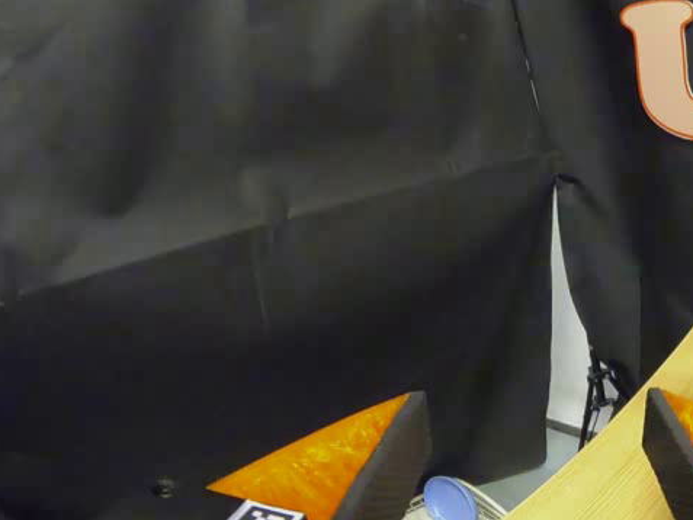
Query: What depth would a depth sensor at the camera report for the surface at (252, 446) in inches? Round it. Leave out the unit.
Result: 25
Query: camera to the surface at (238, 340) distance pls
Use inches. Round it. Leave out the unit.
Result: 24
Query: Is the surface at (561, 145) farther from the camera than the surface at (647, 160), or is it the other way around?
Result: surface at (561, 145)
